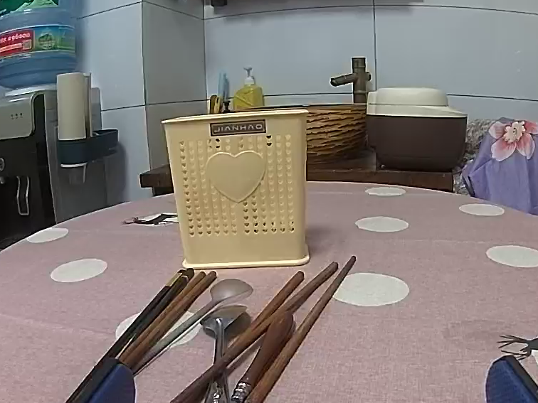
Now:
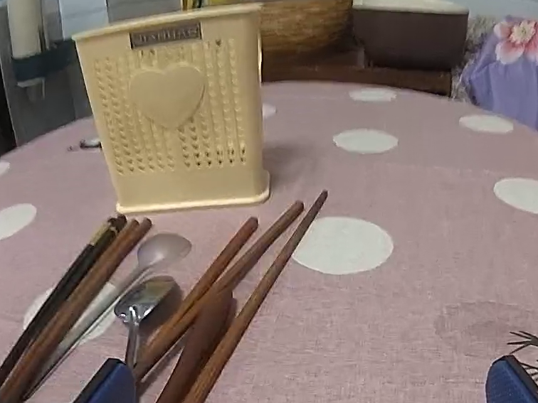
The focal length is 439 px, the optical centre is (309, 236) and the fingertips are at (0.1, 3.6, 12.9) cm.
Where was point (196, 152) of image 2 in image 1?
[255, 221]
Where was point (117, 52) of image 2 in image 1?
[198, 137]
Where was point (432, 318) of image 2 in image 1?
[440, 330]
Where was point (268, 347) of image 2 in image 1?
[322, 347]
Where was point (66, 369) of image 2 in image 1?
[160, 363]
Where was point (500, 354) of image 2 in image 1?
[496, 352]
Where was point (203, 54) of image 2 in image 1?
[265, 144]
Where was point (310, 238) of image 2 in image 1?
[345, 285]
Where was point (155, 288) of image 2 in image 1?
[230, 312]
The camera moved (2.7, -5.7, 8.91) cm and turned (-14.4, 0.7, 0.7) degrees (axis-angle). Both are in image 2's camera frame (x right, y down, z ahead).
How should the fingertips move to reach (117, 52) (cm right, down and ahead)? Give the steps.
In image 1: (198, 137)
Lens distortion: too large to triangulate
Estimated depth ≈ 27.5 cm
Right of the camera ≈ -13.9 cm
Down from the camera ≈ -13.3 cm
Offset = (right, down, depth) − fingertips = (-13.9, -13.3, 27.5) − (0.1, 3.6, 12.9) = (-14.0, -16.9, 14.6) cm
Would closing now pinch that exact spot? no
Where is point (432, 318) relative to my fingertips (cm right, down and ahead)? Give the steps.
In image 1: (440, 330)
Lens distortion: small
With the camera's turn undone = (440, 330) rotated by (14.4, -0.7, -0.7) degrees = (432, 217)
Disparity in y = 217 − 318 = -101 px
Pixels from centre = 217 − 236 = -19 px
Depth = (focal length × move down − pixels from centre × move ahead) ÷ disparity = (439 × (-5.7) − (-19) × 8.91) ÷ (-101) = (-2502.3 − (-169.29)) ÷ (-101) = -2333.01 ÷ (-101) = 23.1 cm
Right of the camera ≈ 6.8 cm
Down from the camera ≈ 4.5 cm
Offset = (right, down, depth) − fingertips = (6.8, 4.5, 23.1) − (0.1, 3.6, 12.9) = (6.7, 0.9, 10.2) cm
Would closing now pinch that exact spot? no
